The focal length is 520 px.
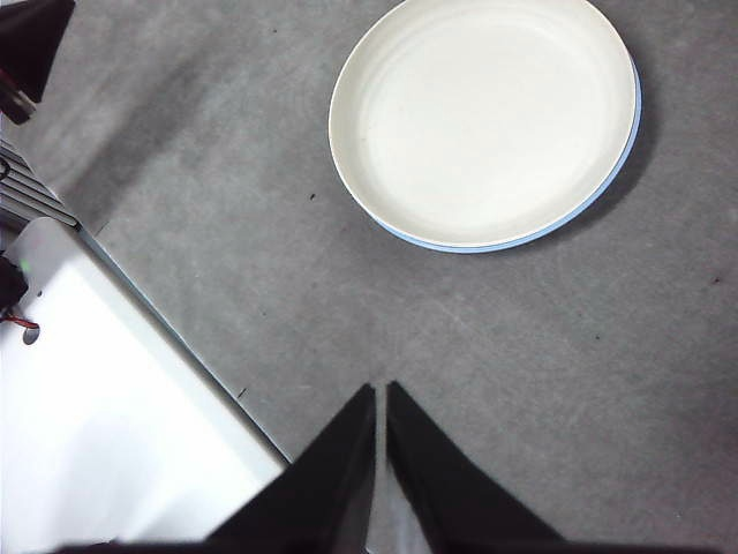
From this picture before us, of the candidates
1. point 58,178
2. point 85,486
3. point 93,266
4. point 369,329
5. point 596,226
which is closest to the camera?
point 596,226

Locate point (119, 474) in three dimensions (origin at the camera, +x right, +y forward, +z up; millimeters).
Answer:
(-190, 385, -147)

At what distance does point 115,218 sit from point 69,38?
26.1 cm

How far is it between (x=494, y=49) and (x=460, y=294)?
18.9 cm

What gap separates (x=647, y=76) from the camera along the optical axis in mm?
349

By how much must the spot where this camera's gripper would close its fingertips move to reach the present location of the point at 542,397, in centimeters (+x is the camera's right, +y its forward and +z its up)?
(9.7, 18.6, -4.3)

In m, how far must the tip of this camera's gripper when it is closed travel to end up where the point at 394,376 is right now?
0.224

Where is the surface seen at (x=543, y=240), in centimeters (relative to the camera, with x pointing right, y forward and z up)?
(10.7, 33.8, 2.3)

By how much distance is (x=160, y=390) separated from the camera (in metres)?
0.395

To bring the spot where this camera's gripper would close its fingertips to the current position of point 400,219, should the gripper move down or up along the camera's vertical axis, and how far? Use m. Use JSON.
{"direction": "up", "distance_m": 0.068}

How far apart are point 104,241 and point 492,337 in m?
0.352

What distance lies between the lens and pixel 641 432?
287 mm

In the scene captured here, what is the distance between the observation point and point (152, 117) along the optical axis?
0.496 meters

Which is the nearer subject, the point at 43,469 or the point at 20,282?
the point at 43,469

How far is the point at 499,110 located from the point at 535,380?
7.52 inches

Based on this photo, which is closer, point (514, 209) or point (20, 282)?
point (514, 209)

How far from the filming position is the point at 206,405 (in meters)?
0.378

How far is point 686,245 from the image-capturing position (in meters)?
0.307

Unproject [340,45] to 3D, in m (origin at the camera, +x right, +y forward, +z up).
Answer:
(-0.032, 0.448, 0.197)

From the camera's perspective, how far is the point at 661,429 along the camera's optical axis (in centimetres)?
28.4

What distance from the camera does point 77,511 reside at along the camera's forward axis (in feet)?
1.270

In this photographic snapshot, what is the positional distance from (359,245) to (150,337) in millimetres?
184

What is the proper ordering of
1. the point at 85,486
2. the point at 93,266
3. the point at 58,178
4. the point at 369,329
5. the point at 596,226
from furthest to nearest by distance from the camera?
the point at 58,178 → the point at 93,266 → the point at 85,486 → the point at 369,329 → the point at 596,226

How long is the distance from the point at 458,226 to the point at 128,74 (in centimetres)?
39.0

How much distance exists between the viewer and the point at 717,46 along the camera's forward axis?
33.8 cm

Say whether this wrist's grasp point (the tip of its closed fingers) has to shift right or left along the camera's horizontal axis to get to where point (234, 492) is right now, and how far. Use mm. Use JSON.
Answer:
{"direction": "left", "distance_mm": 97}

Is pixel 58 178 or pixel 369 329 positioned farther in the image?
pixel 58 178
